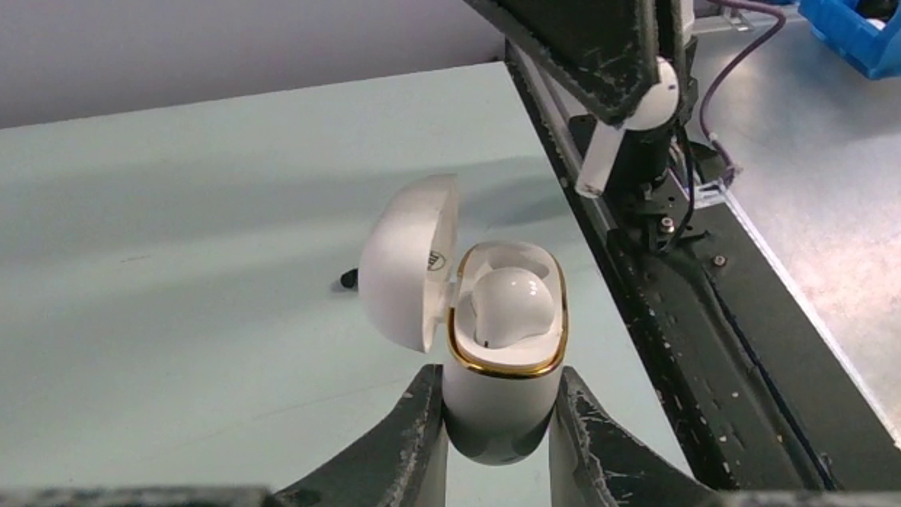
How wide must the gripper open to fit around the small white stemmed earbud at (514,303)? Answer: around 1.4cm
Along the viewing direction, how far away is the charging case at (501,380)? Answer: around 10.9cm
